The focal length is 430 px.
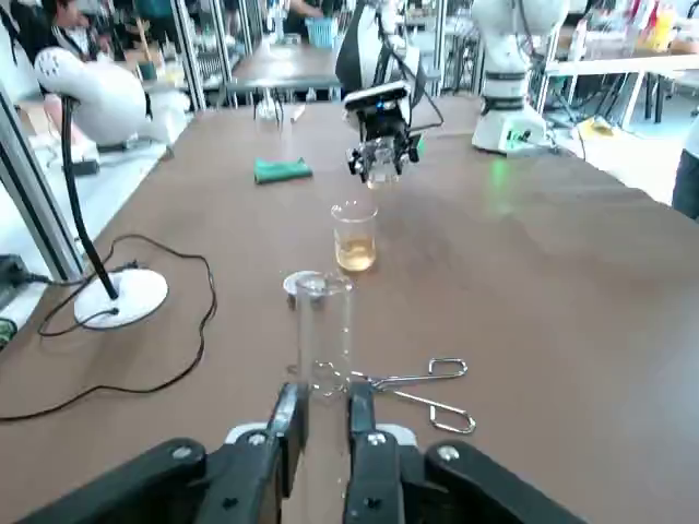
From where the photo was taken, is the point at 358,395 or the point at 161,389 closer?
the point at 358,395

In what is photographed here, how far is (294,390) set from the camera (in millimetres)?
144

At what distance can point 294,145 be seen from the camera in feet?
4.30

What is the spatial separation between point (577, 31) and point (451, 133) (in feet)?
5.78

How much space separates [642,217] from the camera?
2.795 feet

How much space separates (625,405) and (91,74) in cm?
77.1

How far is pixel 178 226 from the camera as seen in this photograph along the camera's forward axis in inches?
35.02

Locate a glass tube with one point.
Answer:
(326, 328)

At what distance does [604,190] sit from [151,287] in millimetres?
968

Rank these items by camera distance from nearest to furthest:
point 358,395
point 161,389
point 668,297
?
point 358,395 → point 161,389 → point 668,297

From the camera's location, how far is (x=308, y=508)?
0.15 metres

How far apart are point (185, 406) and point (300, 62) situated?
8.911ft

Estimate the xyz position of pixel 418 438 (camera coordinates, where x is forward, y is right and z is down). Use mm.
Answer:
(457, 73, 184)

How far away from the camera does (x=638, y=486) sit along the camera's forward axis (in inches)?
15.98

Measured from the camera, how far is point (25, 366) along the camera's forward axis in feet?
1.86

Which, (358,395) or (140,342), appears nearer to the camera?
(358,395)

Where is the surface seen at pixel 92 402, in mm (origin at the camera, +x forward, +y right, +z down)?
(513, -316, 164)

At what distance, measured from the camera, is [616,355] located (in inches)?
21.55
